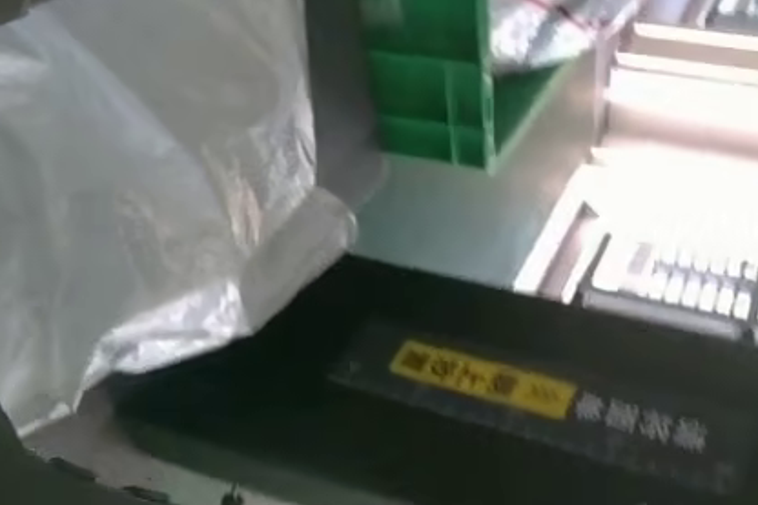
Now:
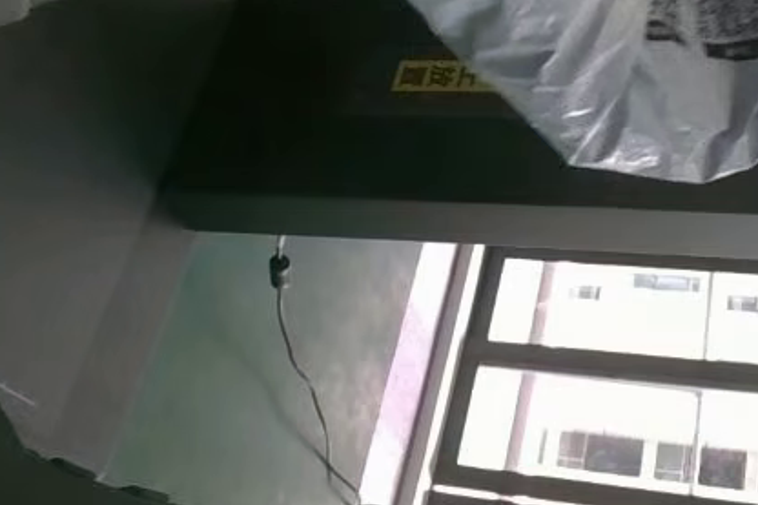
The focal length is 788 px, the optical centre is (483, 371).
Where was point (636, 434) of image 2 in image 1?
out of view
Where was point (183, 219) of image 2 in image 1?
[136, 442]
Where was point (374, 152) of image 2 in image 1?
[352, 430]
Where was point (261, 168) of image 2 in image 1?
[231, 415]
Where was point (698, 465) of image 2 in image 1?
out of view
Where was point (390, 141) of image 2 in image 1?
[372, 423]
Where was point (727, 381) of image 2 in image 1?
out of view
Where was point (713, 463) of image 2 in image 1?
out of view
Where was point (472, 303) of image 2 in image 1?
out of view
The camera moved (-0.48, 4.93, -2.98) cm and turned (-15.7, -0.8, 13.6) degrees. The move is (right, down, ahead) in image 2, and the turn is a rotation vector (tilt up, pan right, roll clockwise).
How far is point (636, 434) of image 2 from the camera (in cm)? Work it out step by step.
In image 1: out of view, so can't triangulate
Depth ≈ 270.2 cm
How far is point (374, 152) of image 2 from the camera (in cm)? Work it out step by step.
In image 1: (352, 430)
Lens distortion: small
Corrected for the turn = (352, 430) rotated by (15.7, 0.8, -13.6) degrees = (354, 243)
Parallax in y = 243 − 152 = 91 px
Pixels from centre = 243 − 371 = -128 px
Depth = (focal length × move down − pixels from centre × move ahead) / parallax = (788 × 4.93 − (-128) × (-2.98)) / 91 = (3884.84 − 381.44) / 91 = 3503.4 / 91 = 38.5 cm
